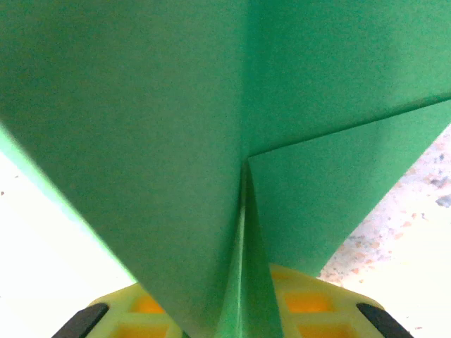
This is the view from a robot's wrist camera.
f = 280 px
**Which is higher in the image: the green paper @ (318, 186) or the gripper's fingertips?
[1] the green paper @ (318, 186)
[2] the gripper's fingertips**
1

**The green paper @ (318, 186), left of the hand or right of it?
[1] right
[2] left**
1

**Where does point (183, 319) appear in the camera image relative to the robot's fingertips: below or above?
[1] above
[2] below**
2

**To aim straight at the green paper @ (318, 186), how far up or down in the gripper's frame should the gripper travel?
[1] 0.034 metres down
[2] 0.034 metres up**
2

